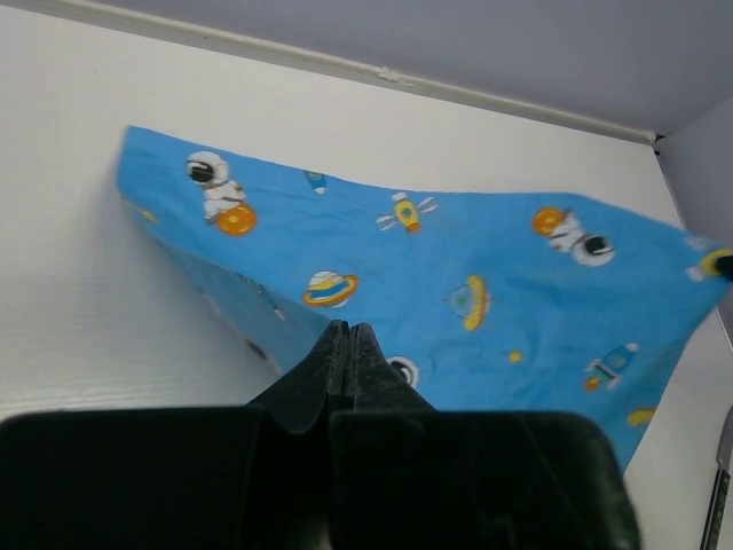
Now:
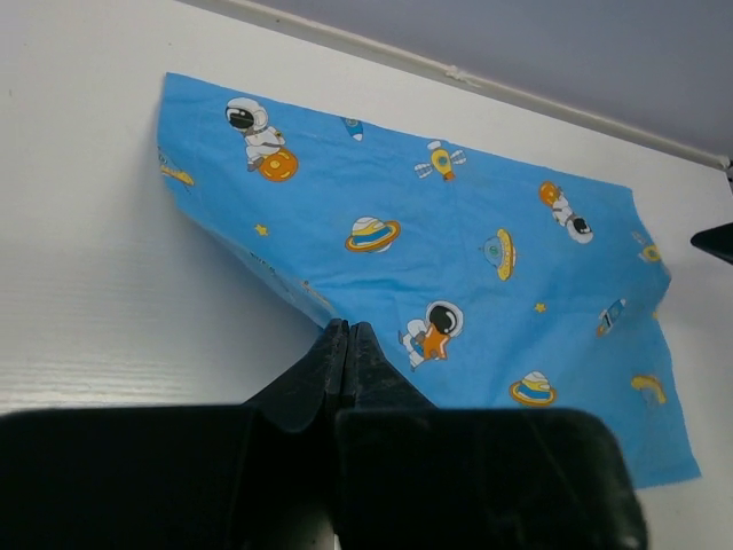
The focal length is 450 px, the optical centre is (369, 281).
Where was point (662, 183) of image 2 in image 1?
[593, 163]
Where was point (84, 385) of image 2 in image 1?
hidden
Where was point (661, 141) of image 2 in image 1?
[590, 122]
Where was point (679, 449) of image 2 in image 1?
hidden
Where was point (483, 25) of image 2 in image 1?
[408, 27]
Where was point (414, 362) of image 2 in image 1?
hidden
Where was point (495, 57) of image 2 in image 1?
[424, 56]
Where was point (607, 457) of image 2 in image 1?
on the gripper
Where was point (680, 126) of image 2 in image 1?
[605, 107]
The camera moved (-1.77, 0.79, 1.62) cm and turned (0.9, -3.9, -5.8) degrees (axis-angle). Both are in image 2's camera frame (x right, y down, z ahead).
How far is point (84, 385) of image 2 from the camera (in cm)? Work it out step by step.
Same point in image 1: hidden, so can't triangulate
Depth ≈ 27.5 cm
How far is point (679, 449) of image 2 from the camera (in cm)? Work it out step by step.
Same point in image 1: hidden, so can't triangulate
Depth ≈ 46.5 cm
